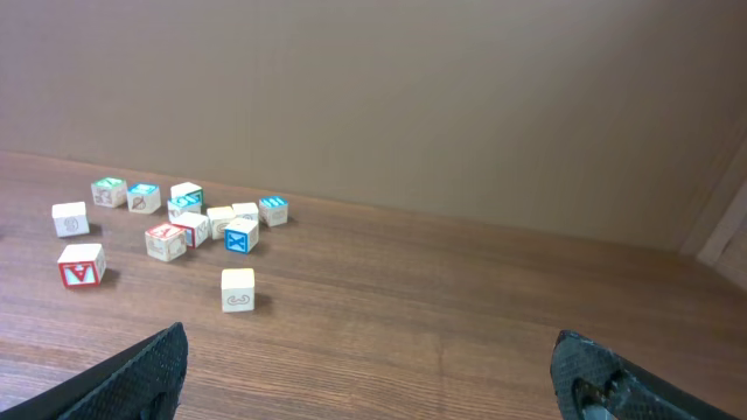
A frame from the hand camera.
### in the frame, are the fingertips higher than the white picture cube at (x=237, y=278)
no

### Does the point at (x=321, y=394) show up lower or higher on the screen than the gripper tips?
lower

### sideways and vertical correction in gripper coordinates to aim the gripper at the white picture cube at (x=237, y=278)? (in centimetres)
13.0 to the left, 14.2 down

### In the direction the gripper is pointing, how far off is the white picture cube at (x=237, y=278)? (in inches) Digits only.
9.2

